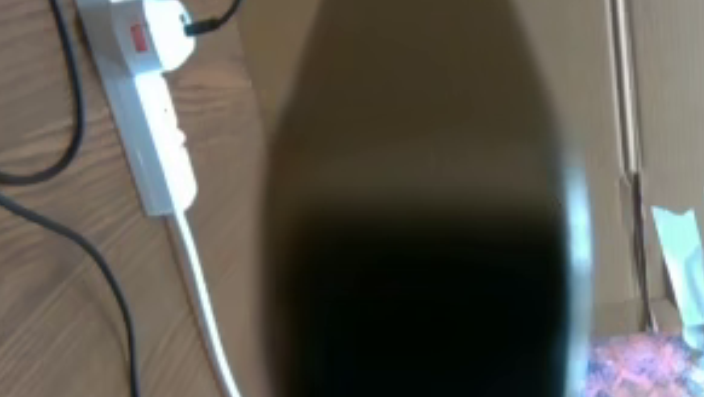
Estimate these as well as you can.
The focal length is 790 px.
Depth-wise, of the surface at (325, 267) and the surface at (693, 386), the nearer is the surface at (325, 267).
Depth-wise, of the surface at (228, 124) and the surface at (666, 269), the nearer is the surface at (228, 124).
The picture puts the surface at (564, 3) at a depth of 912 millimetres.
